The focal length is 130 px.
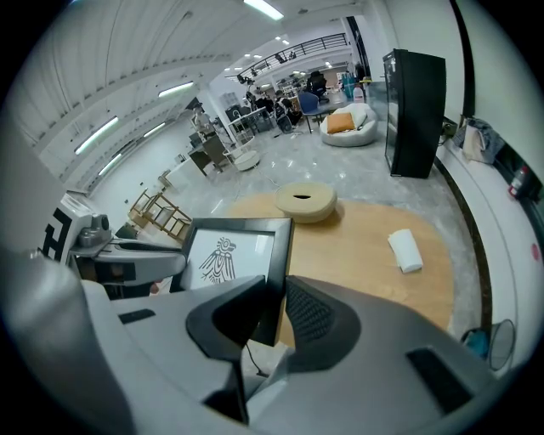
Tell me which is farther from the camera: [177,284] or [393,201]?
[393,201]

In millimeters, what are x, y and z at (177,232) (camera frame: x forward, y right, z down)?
(1628, -1471, 251)

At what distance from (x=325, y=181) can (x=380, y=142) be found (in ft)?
3.645

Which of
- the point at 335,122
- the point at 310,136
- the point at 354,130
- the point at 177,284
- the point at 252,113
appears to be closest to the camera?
the point at 177,284

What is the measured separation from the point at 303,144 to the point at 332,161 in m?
0.890

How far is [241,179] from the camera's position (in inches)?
80.04

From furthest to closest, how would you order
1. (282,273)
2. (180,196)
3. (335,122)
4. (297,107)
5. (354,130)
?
(180,196) > (297,107) > (335,122) > (354,130) > (282,273)

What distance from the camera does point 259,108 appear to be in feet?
12.040

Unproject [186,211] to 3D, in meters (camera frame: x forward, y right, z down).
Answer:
(2.299, -1.817, -0.090)

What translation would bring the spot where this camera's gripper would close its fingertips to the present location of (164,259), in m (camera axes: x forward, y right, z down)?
(0.006, -0.118, -0.004)

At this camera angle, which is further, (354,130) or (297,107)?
(297,107)

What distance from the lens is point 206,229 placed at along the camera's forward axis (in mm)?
148

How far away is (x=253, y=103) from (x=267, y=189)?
4334 mm

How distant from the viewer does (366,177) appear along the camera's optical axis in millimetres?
1069

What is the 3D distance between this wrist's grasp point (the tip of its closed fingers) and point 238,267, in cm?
3.4

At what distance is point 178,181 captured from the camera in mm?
3525

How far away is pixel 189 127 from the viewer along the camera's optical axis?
4.962 metres

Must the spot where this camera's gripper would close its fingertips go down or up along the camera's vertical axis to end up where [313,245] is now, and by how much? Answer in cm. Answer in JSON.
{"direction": "down", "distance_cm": 4.1}

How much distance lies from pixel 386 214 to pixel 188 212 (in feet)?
9.106

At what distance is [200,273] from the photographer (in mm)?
132

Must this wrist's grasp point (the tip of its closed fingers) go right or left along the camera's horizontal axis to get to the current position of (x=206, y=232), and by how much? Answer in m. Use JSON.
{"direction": "left", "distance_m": 0.079}

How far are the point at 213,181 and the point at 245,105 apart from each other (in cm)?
381.6

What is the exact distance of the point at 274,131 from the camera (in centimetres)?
343.6

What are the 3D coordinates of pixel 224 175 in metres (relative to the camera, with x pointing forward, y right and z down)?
(2.518, -1.072, -0.842)

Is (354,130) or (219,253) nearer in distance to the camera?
(219,253)

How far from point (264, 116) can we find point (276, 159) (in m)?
3.008

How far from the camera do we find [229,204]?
67.20 inches
